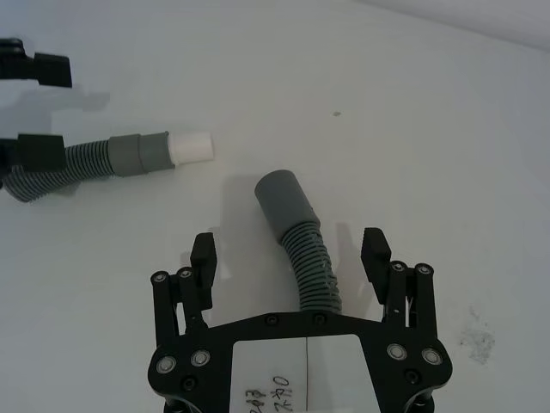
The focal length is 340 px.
what is distance of the surface at [252, 347] to the camera
Report lengths in centimetres. -> 10.8 cm
Between the surface at [153, 329] and the surface at [359, 21], which is further from where the shot was taken? -> The surface at [359, 21]
Does the surface at [48, 282] appear deeper in the image than the surface at [251, 44]? -> No
Where along the depth axis is the surface at [409, 66], counting from the camera, in centimetres? -> 26.9 cm
How far do you reckon the surface at [466, 208] is from the surface at [48, 282], in centimetres? -> 25.6 cm
Camera distance of the surface at [466, 208], in centimetres? -> 21.1 cm
